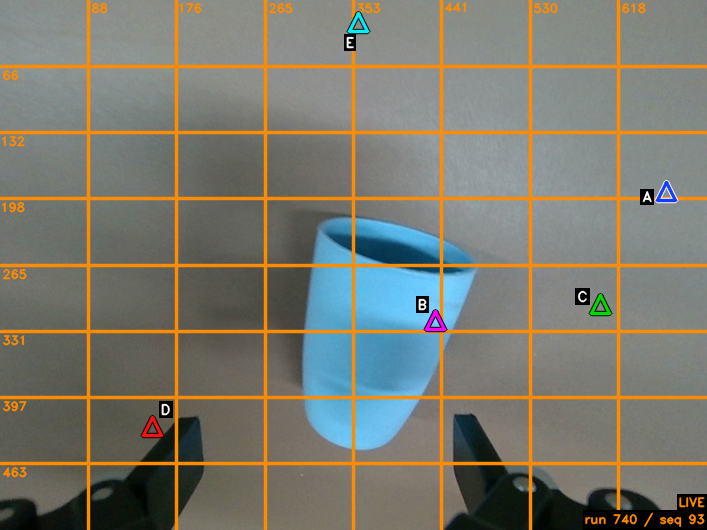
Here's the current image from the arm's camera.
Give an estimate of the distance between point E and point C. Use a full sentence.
Point E and point C are 20.7 centimetres apart.
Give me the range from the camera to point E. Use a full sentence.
Along the camera's viewing axis, point E is 21.8 centimetres out.
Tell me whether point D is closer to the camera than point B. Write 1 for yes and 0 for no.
0
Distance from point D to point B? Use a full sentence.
Point B and point D are 20.7 centimetres apart.
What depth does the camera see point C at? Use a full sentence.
The camera is separated from point C by 24.9 centimetres.
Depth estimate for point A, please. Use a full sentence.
Along the camera's viewing axis, point A is 23.2 centimetres out.
